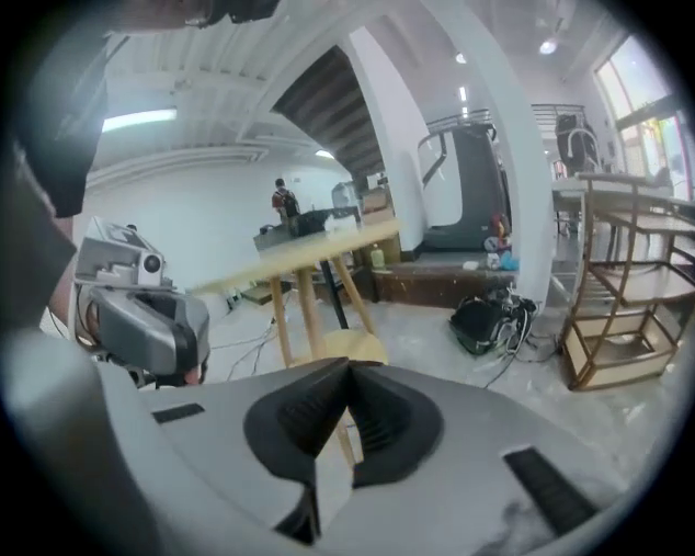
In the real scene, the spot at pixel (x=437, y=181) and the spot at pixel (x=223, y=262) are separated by 3.3 m, point to point.
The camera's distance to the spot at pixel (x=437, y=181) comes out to 1.2 m.
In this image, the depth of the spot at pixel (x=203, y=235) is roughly 2.3 m.
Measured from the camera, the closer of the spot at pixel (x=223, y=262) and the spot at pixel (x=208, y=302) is the spot at pixel (x=208, y=302).
